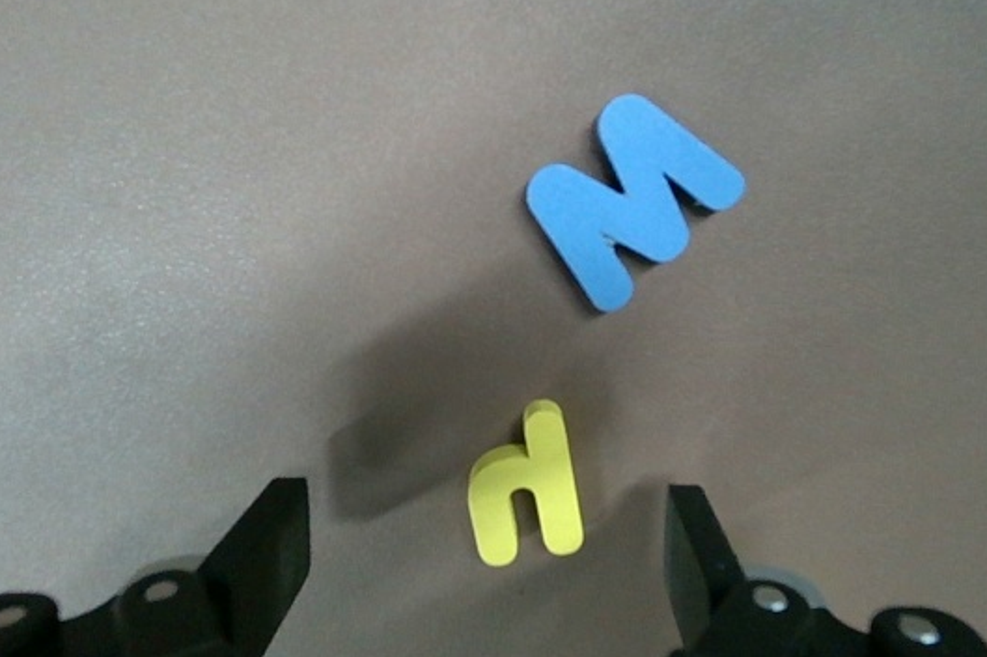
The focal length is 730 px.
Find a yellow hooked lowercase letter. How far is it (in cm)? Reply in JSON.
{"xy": [527, 486], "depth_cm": 15.2}
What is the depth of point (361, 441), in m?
0.158
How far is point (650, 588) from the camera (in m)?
0.166
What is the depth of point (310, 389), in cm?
15.5
